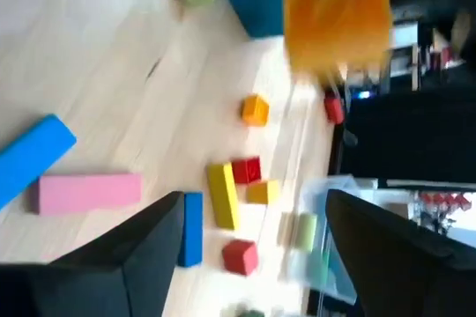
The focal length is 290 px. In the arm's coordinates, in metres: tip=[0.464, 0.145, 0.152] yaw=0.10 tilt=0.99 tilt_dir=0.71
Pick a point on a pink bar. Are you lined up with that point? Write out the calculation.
Pink bar: pixel (90, 192)
Where the gripper would land if lowered straight down: (82, 202)
Offset right in the image ≈ 0.005 m
Offset up in the image ≈ 0.008 m
Image right, in the arm's axes = (cos(yaw), sin(yaw)) = (cos(0.10), sin(0.10)) = (0.995, 0.100)
Image up, in the arm's axes = (-sin(yaw), cos(yaw)) = (-0.100, 0.995)
Move = offset right × image right + offset up × image up = 0.005 × (0.995, 0.100) + 0.008 × (-0.100, 0.995) = (0.004, 0.008) m
Goal = tip + move = (0.464, 0.145) + (0.004, 0.008) = (0.468, 0.153) m
Distance to move = √(0.004² + 0.008²) = 0.009 m
Lined up (within 0.02 m)? 0.009 < 0.02, so yes
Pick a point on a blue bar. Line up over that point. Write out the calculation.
Blue bar: pixel (6, 169)
Where the gripper would land if lowered straight down: (82, 202)
Offset right in the image ≈ -0.046 m
Offset up in the image ≈ 0.019 m
Image right, in the arm's axes = (cos(yaw), sin(yaw)) = (cos(0.10), sin(0.10)) = (0.995, 0.100)
Image up, in the arm's axes = (-sin(yaw), cos(yaw)) = (-0.100, 0.995)
Move = offset right × image right + offset up × image up = -0.046 × (0.995, 0.100) + 0.019 × (-0.100, 0.995) = (-0.048, 0.014) m
Goal = tip + move = (0.464, 0.145) + (-0.048, 0.014) = (0.416, 0.159) m
Distance to move = √((-0.048)² + 0.014²) = 0.050 m
Lined up already (within 0.02 m)? 0.050 ≥ 0.02, so no
